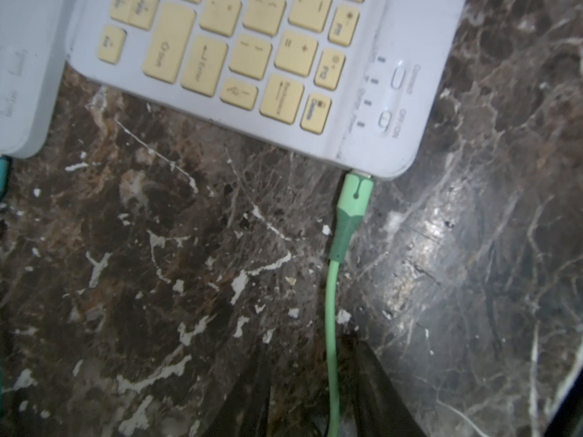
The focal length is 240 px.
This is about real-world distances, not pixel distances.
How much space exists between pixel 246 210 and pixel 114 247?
0.059 meters

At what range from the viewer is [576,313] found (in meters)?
0.085

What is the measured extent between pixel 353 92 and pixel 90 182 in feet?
0.380

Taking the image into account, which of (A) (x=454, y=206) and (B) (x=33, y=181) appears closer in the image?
(A) (x=454, y=206)

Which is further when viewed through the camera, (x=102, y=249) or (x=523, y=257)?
(x=102, y=249)

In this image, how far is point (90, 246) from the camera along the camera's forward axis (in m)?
0.112

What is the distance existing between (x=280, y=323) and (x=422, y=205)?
0.238 feet

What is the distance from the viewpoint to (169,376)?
0.107 metres

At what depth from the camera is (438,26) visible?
0.089 metres

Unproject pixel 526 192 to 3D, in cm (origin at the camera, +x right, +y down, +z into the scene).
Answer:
(9.2, -0.9, 8.8)

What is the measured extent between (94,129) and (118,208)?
3.4 centimetres

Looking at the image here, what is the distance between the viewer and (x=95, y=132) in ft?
0.368

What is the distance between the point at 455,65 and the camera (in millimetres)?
92

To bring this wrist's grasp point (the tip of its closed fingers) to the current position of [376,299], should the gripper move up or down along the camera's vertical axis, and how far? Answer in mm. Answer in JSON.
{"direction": "up", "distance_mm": 20}

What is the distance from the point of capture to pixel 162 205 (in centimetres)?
10.8

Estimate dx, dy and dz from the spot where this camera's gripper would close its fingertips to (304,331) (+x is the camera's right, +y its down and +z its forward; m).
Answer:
(-0.002, -0.007, 0.004)

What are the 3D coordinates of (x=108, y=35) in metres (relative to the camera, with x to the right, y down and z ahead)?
(-0.074, -0.070, 0.107)

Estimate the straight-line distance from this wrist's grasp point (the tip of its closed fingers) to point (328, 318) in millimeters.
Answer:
15

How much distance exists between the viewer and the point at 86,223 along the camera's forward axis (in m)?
0.112

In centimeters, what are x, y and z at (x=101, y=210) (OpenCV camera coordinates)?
(-8.0, -0.3, 11.1)

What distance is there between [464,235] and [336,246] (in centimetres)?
5.1

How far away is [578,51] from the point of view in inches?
3.35

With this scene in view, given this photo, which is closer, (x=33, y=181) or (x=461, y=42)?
(x=461, y=42)

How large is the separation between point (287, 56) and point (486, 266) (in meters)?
0.110

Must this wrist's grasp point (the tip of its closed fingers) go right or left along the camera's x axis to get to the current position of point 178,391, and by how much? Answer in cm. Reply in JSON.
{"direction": "left", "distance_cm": 5.4}
